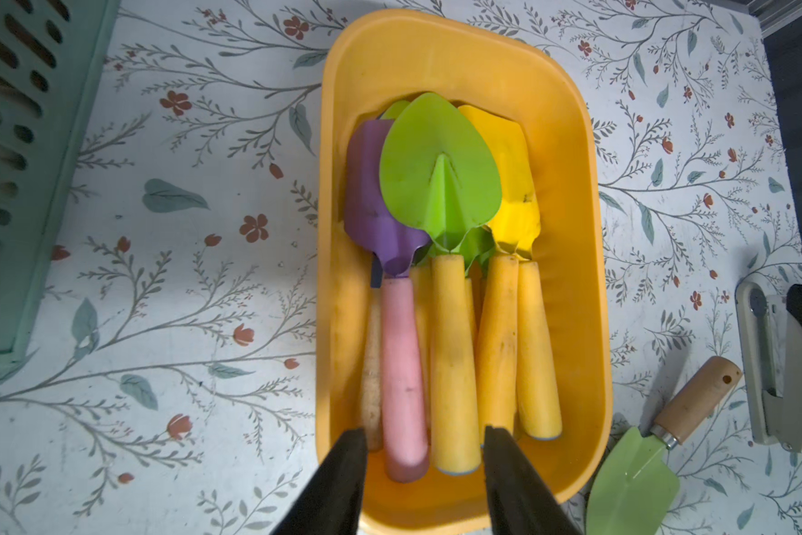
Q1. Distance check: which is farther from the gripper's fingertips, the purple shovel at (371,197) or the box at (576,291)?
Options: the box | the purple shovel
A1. the box

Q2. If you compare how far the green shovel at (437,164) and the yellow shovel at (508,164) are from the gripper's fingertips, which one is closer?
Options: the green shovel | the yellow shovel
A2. the green shovel

